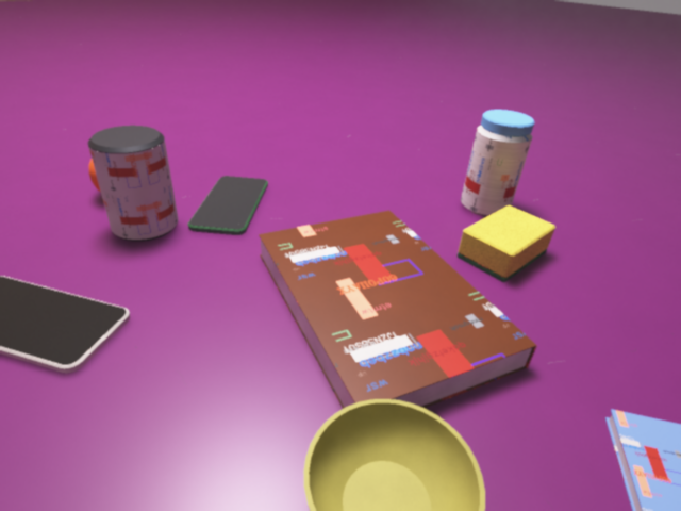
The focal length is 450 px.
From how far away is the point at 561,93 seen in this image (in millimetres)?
1184

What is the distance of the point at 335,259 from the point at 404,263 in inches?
2.74

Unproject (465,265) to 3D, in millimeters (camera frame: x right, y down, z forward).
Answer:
(140, 11, 502)

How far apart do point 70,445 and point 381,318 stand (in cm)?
24.2

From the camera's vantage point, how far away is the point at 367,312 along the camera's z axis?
15.22 inches

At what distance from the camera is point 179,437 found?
311 millimetres

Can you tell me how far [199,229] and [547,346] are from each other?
0.388 m

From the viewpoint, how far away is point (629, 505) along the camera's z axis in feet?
0.949

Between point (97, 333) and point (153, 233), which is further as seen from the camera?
point (153, 233)

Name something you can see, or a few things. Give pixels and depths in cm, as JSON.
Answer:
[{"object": "jar", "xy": [497, 161], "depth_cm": 54.9}, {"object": "sponge", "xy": [505, 243], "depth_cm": 47.4}, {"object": "phone", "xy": [229, 205], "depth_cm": 56.6}, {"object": "book", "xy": [389, 312], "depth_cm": 38.8}]

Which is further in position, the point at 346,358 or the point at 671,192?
the point at 671,192

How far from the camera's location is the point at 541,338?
0.413 m

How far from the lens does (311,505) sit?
24.2cm

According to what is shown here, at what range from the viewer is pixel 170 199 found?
1.660 feet

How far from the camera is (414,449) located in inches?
11.79

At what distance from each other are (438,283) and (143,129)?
1.162ft

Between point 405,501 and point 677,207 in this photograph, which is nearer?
point 405,501

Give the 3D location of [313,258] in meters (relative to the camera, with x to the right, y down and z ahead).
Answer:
(-0.027, 0.003, 0.449)
